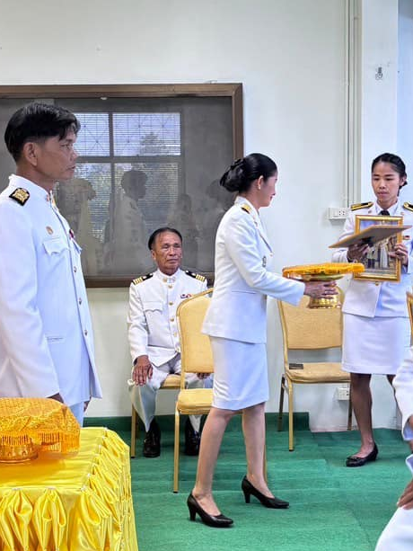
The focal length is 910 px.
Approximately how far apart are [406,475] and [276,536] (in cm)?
118

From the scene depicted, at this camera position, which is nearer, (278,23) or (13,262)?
(13,262)

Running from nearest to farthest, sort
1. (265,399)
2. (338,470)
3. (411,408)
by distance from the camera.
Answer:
(411,408) < (265,399) < (338,470)

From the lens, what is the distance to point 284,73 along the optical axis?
594 centimetres

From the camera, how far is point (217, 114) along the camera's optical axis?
19.5ft

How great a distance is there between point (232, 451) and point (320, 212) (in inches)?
65.9

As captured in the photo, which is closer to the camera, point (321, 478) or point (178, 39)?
point (321, 478)

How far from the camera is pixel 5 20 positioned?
19.1 feet

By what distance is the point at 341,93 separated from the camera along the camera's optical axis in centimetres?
597

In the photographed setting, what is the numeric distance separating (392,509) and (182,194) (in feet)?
8.45

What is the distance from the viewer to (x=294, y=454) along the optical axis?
5396 millimetres

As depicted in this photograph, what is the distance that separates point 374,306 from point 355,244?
0.64m

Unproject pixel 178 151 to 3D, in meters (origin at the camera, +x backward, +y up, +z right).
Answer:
(-5.96, 0.81, -0.18)

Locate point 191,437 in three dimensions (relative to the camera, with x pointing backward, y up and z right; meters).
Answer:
(-5.77, -1.03, -0.09)

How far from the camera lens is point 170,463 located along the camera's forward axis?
529 cm

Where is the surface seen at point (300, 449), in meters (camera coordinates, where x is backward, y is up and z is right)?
(-5.51, -1.06, 0.57)

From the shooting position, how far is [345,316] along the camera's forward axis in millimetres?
5367

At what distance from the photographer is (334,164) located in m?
5.99

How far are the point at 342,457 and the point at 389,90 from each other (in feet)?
7.62

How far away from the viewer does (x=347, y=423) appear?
6.01 meters

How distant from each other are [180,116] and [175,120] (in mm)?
46

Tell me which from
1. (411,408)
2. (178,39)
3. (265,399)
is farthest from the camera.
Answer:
(178,39)

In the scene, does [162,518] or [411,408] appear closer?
[411,408]
